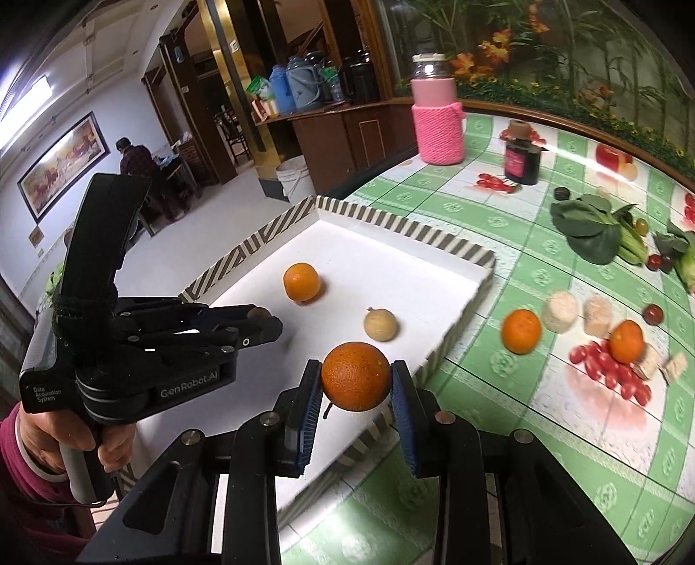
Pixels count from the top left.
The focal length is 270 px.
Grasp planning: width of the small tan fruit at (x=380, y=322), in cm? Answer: 2.4
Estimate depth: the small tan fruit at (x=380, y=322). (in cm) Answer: 18.1
